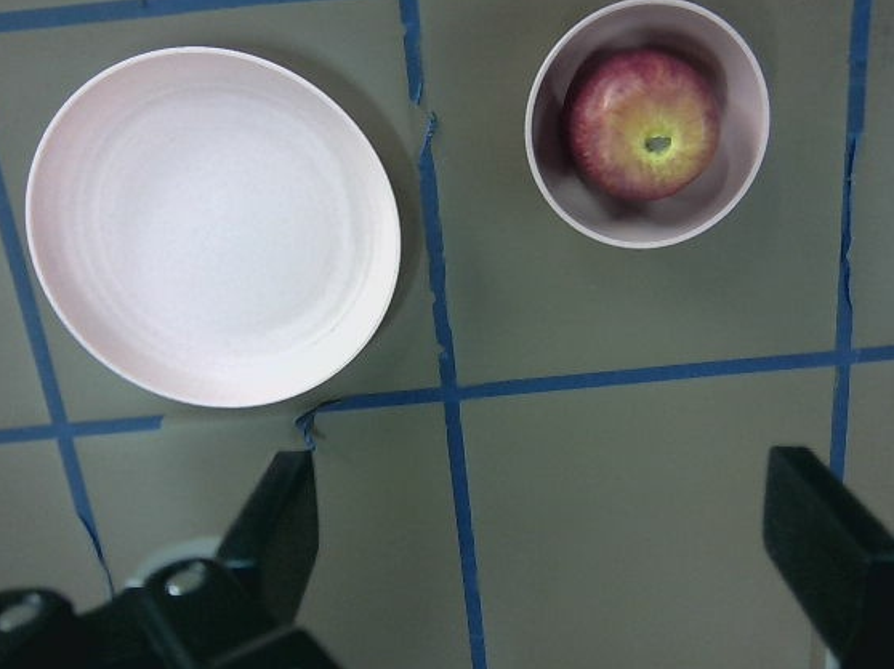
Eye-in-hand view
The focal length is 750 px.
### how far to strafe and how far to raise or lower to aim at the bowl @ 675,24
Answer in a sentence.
You'd go 3.1 in to the right and 4.8 in up.

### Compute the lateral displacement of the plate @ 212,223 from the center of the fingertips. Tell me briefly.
Close to 6.7 in to the left.

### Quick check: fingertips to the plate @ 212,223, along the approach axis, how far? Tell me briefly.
Estimated 10.5 in.

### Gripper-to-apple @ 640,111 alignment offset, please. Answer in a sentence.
I'd say 2.2 in to the right and 3.1 in up.

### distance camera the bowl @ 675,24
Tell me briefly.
About 14.7 in.

